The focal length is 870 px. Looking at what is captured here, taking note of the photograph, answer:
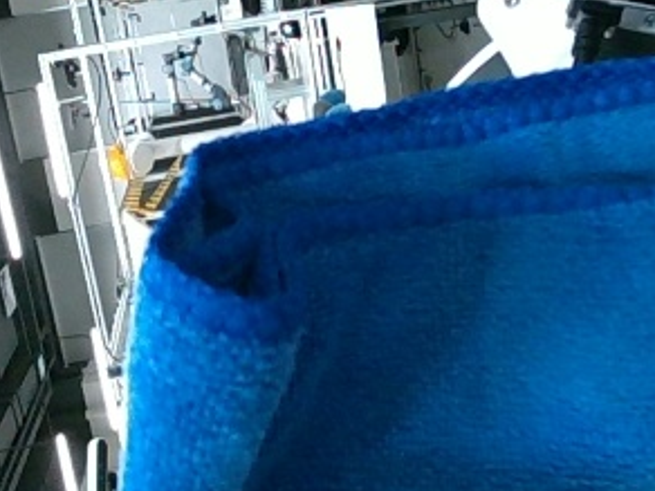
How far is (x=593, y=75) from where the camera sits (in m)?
0.134

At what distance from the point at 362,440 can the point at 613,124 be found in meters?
0.062

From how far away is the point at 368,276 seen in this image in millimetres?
133

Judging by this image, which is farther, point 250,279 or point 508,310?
point 508,310

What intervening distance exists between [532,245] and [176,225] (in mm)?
57

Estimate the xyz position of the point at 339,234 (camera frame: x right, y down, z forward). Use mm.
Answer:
(2, -2, 131)

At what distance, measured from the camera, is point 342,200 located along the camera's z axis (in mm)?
131

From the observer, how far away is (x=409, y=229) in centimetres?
13.3

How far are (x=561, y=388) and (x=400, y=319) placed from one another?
2.8 cm

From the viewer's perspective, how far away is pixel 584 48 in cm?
31.1

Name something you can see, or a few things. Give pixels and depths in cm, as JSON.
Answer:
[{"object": "towel", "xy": [487, 335], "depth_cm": 13.9}]

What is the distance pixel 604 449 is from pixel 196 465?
7.1 cm

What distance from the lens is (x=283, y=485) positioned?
5.46 inches

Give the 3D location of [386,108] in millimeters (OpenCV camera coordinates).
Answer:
(9, -21, 132)

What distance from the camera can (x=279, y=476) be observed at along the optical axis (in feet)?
0.454

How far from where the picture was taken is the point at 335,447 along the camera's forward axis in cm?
13.9

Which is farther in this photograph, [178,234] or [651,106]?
[651,106]
